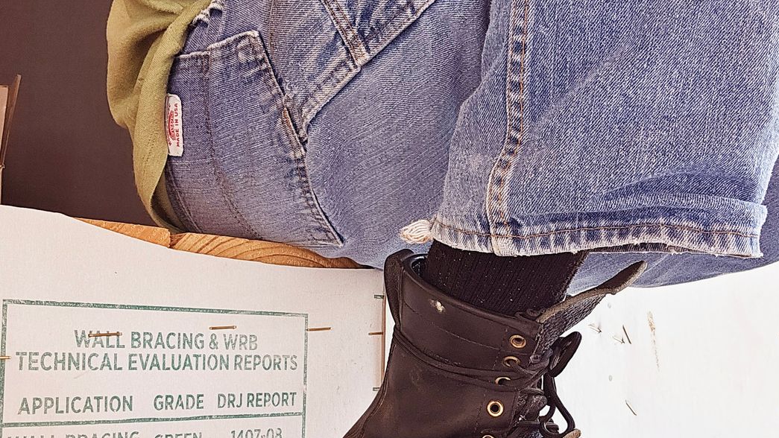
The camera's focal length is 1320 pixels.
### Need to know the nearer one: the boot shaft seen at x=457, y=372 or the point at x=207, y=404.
boot shaft seen at x=457, y=372

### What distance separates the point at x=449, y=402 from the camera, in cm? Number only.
82.3

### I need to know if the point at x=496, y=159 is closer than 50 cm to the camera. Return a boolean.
False

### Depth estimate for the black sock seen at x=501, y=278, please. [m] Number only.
0.798

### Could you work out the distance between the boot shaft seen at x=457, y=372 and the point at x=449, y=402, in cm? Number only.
2.1

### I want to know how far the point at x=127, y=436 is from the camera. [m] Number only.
0.951

